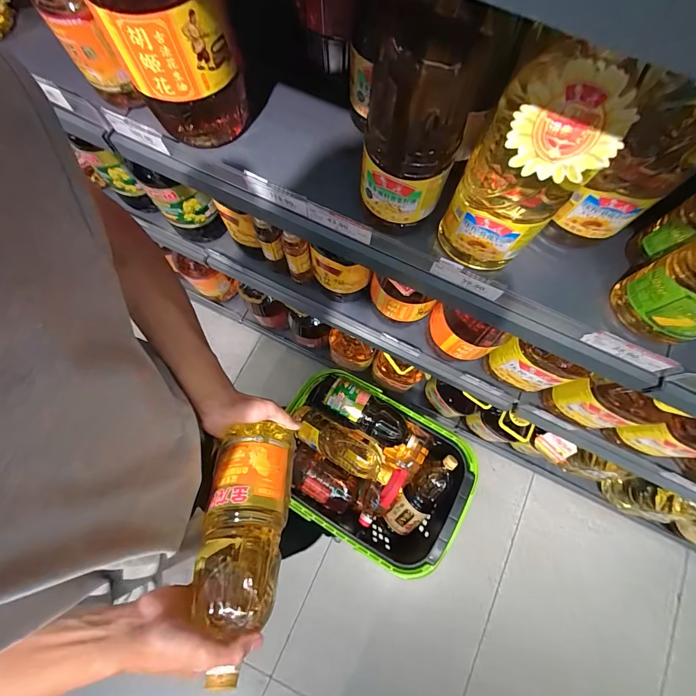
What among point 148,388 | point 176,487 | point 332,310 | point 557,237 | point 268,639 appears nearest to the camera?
point 148,388

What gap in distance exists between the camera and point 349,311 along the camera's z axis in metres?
0.89

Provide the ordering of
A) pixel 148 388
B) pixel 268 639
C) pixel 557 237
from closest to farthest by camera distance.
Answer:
pixel 148 388 → pixel 557 237 → pixel 268 639

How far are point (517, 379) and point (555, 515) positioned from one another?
906 millimetres

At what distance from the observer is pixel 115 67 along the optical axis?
18.87 inches

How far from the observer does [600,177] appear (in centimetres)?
39.4

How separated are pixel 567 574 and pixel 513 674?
0.39m

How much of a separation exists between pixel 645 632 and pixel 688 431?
966mm

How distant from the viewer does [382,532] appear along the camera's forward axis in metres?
0.99

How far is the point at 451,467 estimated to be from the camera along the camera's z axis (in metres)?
0.89

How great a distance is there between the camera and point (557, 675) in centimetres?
117.2

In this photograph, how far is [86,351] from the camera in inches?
10.84

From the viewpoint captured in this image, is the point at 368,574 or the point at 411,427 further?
the point at 368,574

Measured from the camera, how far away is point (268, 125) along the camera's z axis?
0.55 meters

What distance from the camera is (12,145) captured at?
20.5 cm

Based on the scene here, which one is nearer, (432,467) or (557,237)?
(557,237)

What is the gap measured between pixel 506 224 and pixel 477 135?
0.17m

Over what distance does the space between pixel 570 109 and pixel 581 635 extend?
1.63m

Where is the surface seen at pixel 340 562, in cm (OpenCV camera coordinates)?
(-2.9, 78.8, 126.3)

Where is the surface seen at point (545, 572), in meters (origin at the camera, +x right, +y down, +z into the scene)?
(0.747, 0.847, 1.291)

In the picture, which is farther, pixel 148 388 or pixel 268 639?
pixel 268 639

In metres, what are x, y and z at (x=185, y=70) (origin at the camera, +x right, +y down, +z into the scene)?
(-0.198, -0.337, 0.415)

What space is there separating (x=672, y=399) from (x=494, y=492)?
931 mm
